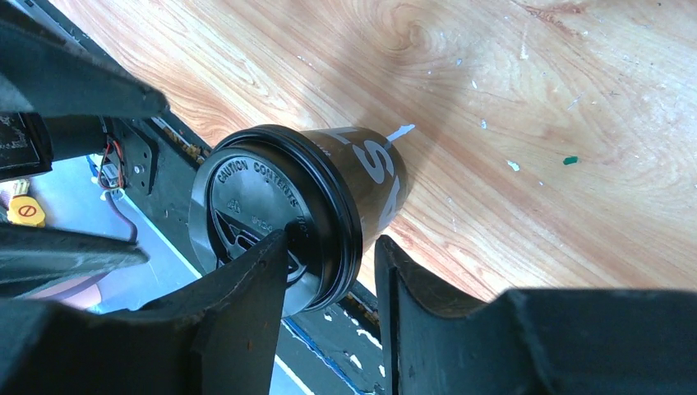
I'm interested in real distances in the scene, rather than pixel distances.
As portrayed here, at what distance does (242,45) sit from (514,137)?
19.8cm

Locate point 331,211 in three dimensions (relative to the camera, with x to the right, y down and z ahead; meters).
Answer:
(-0.005, 0.006, 0.134)

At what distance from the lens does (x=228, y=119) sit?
0.965ft

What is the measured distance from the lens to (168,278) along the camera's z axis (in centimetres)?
44.8

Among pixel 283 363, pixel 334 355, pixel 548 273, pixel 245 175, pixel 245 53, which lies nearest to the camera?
pixel 245 175

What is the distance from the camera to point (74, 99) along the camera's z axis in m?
0.150

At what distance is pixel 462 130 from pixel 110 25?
14.18 inches

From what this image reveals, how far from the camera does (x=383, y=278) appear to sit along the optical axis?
105mm

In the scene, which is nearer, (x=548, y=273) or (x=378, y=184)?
(x=378, y=184)

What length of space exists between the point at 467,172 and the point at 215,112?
0.702 feet

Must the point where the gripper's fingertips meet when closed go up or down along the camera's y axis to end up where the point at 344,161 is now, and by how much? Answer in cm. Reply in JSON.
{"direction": "up", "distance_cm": 3.2}

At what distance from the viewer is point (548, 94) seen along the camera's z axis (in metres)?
0.164

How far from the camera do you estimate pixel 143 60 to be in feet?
1.099

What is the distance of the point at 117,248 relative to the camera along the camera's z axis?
12.3 centimetres

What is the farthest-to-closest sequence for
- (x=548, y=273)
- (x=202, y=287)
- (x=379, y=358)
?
(x=379, y=358)
(x=548, y=273)
(x=202, y=287)

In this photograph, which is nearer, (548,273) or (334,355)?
(548,273)

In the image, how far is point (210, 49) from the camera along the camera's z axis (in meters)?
0.280

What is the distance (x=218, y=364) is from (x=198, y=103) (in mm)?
285

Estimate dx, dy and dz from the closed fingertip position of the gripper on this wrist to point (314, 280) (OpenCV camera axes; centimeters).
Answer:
(-0.6, 1.5, -1.1)

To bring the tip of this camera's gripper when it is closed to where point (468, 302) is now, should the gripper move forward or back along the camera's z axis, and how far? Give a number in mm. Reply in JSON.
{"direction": "back", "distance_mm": 75}

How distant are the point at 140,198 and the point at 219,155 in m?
0.332

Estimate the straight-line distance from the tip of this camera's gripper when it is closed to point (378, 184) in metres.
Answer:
0.036

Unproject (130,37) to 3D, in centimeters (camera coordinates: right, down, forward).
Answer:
(-20.6, -15.1, 33.5)

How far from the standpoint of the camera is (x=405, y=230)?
0.760ft

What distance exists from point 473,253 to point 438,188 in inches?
1.74

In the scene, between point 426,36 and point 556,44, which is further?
point 426,36

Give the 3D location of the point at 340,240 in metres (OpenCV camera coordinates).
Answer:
(-0.002, 0.017, 0.136)
